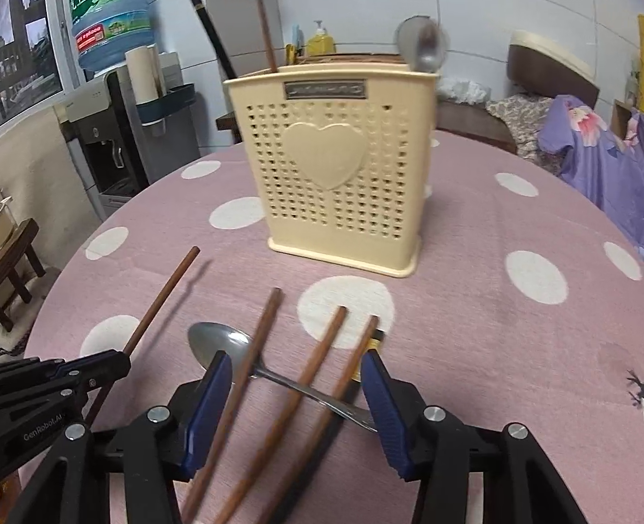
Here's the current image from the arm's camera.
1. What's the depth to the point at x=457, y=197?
326 mm
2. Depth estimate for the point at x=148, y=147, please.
732 mm
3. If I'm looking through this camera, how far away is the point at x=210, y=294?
233 mm
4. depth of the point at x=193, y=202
361 mm
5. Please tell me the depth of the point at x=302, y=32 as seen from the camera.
880 mm
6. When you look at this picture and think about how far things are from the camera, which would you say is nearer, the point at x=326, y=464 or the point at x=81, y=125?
the point at x=326, y=464
